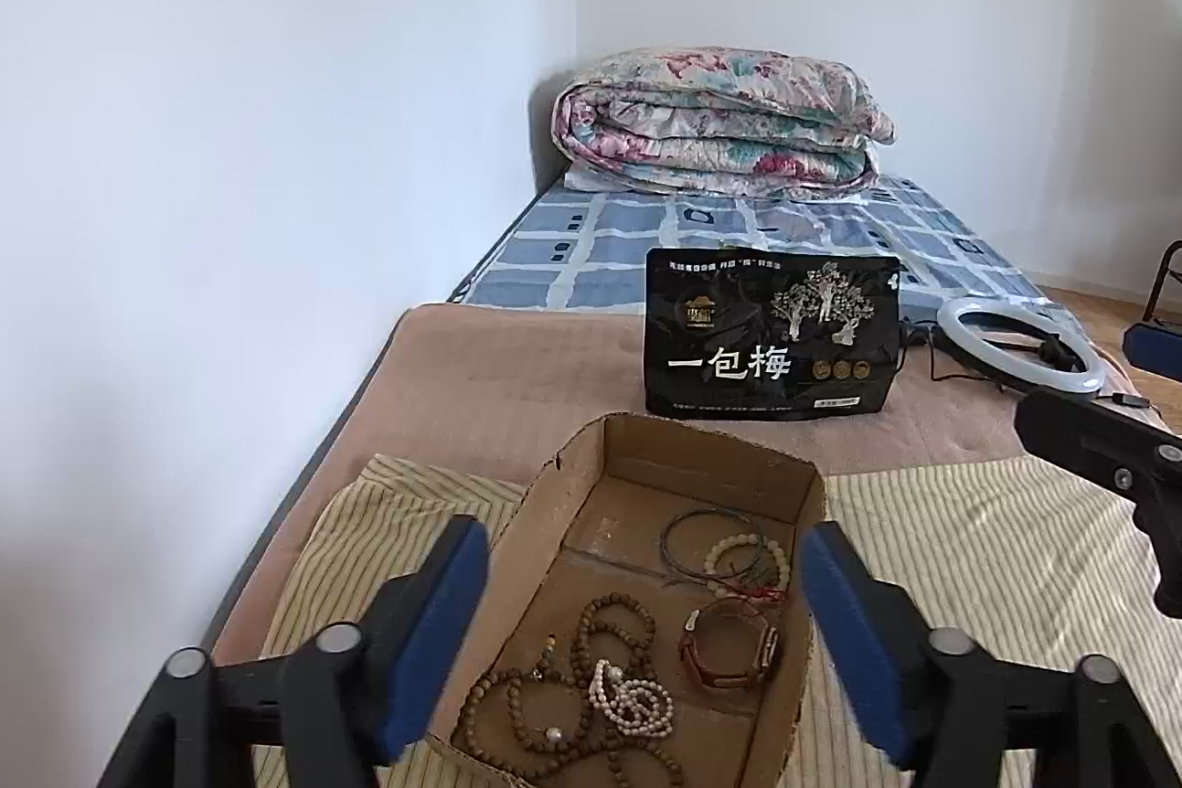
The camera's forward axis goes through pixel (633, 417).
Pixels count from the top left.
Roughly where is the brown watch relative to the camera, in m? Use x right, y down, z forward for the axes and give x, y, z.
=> (0.054, 0.162, 0.308)
